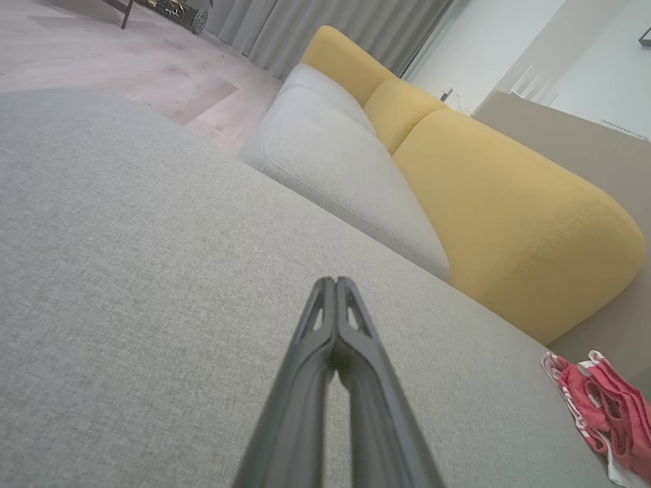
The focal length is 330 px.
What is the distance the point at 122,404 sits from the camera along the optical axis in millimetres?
166

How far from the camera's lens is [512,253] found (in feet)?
2.46

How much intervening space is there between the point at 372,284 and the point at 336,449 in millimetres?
205

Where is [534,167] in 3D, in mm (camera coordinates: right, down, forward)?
(544, -199, 850)

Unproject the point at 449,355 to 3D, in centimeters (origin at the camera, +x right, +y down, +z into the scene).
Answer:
(13.8, 12.5, 36.2)

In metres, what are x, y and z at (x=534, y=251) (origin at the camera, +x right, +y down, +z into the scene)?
(0.460, 0.016, 0.716)

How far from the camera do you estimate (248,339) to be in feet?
0.77

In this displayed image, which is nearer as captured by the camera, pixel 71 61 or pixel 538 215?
pixel 538 215

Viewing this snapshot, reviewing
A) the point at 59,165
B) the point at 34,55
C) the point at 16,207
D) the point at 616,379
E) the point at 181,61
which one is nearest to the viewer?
the point at 16,207

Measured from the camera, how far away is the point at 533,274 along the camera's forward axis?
2.387 feet

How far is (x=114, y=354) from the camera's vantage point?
0.18 m

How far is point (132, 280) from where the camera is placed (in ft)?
0.72

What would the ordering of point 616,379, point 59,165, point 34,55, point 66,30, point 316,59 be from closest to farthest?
1. point 59,165
2. point 616,379
3. point 34,55
4. point 66,30
5. point 316,59

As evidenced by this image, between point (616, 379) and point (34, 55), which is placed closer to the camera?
point (616, 379)

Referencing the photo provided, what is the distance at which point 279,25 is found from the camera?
3263mm

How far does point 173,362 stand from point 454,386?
26.6cm

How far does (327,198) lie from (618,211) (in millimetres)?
640

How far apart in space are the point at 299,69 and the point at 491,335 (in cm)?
223.1

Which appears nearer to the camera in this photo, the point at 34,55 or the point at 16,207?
the point at 16,207

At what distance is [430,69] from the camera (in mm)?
2786

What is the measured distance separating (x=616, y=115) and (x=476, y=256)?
45.51 inches

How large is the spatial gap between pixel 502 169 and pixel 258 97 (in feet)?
6.48

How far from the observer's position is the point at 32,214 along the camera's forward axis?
216 millimetres
